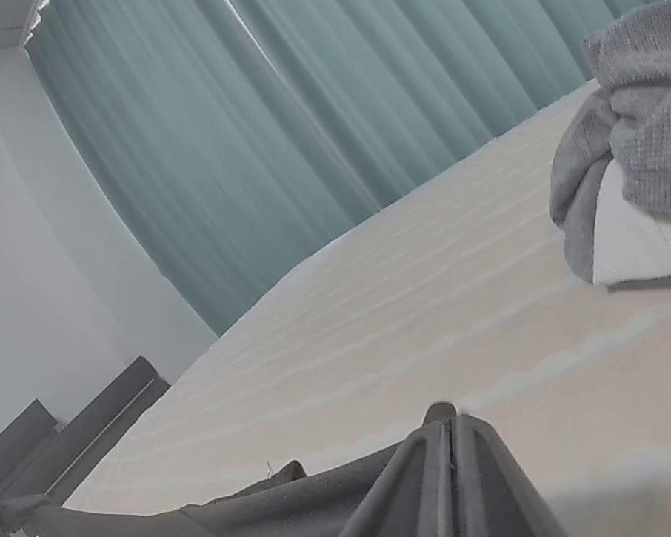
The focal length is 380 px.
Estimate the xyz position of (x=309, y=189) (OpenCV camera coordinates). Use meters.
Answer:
(-0.122, -0.352, 1.755)

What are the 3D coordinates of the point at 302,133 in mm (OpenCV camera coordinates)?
(-158, -576, 1632)

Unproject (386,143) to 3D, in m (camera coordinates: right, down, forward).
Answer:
(0.194, -0.498, 1.477)

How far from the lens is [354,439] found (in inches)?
11.13

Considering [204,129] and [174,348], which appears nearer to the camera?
[204,129]

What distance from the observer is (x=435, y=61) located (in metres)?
1.24

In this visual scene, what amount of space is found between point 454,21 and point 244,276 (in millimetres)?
1707

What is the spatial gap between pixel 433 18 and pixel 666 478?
145.9 cm

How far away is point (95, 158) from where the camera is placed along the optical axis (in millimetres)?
2284

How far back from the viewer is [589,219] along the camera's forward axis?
214 mm

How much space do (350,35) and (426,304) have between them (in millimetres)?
1315

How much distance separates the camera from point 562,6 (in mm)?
956

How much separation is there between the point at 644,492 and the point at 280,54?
1734 mm

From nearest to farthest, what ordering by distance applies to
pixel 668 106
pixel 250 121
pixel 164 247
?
pixel 668 106, pixel 250 121, pixel 164 247

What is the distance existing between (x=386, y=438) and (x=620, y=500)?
0.16m

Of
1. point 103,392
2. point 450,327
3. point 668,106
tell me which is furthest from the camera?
point 103,392

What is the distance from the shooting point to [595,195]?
216mm

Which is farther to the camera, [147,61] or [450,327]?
[147,61]

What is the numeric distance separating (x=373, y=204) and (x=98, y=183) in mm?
1920

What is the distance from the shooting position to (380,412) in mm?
288

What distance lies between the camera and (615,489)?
0.11 meters

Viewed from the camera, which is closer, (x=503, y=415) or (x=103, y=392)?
(x=503, y=415)

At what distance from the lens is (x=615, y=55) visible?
0.18 meters
